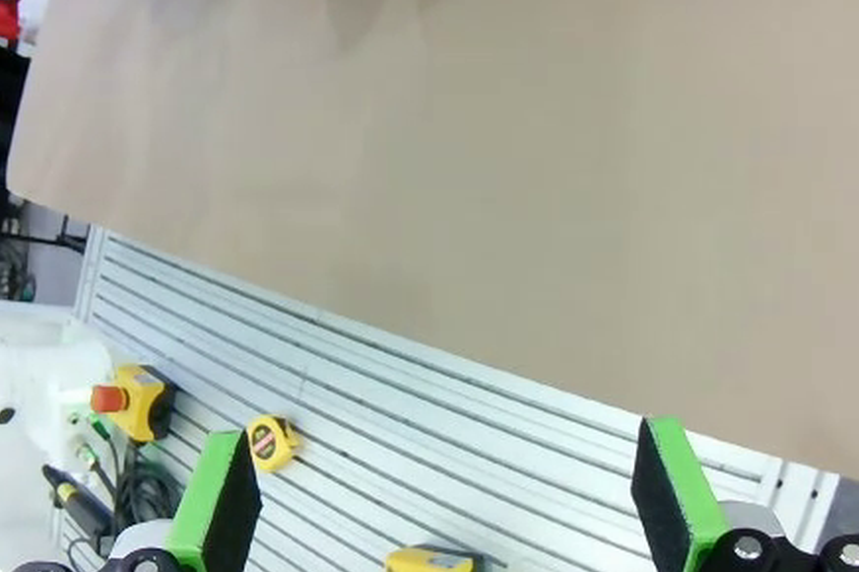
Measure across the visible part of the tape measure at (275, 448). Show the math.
True span ≈ 6.0 cm
Opposite edges: (266, 414), (280, 467)
Apparent span = sqrt((280 - 266)^2 + (467 - 414)^2) = 55 px
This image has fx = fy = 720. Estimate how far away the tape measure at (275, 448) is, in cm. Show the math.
Depth = focal length * true span / apparent span = 720 * 6.0 / 55 = 78.5 cm
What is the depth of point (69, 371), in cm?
89.8
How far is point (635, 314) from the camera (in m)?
0.431
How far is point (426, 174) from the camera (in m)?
0.533
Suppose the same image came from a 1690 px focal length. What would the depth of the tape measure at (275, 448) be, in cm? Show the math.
Depth = focal length * true span / apparent span = 1690 * 6.0 / 55 = 184.4 cm
